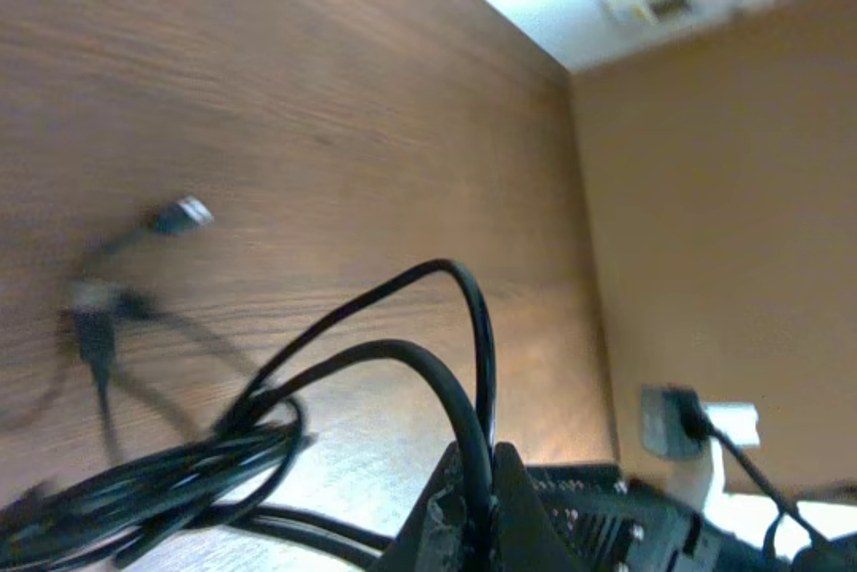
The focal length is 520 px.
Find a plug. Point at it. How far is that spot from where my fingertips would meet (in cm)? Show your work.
Where the fingertips would meet: at (484, 469), depth ~ 9.5 cm
Plug: at (183, 215), depth ~ 30.9 cm
Forward = object depth - fingertip depth = 30.9 - 9.5 = 21.4 cm
Right of the fingertips ~ -18.4 cm
Down from the fingertips ~ -7.7 cm
Distance = sqrt(forward**2 + right**2 + down**2) = sqrt(21.4**2 + (-18.4)**2 + (-7.7)**2) = 29.3 cm
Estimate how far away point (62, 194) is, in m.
0.26
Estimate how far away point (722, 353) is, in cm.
95.4
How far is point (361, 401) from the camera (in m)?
0.43
